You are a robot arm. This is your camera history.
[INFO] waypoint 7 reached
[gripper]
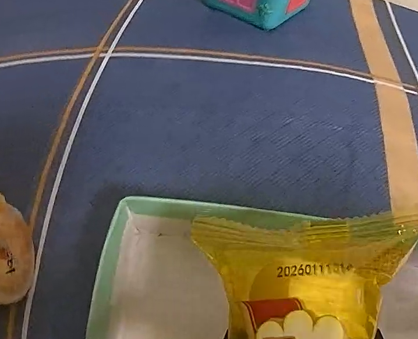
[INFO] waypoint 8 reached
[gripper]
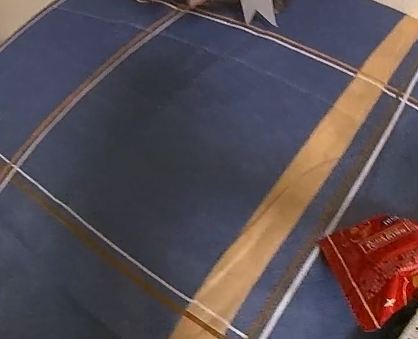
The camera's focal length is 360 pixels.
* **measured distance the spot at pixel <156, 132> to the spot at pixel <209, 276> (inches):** 5
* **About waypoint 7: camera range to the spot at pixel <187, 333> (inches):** 6
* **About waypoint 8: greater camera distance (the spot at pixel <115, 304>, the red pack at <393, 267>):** spot at pixel <115, 304>
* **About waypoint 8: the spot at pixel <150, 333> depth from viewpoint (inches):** 7
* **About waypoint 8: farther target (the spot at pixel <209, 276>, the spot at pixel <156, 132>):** spot at pixel <156, 132>
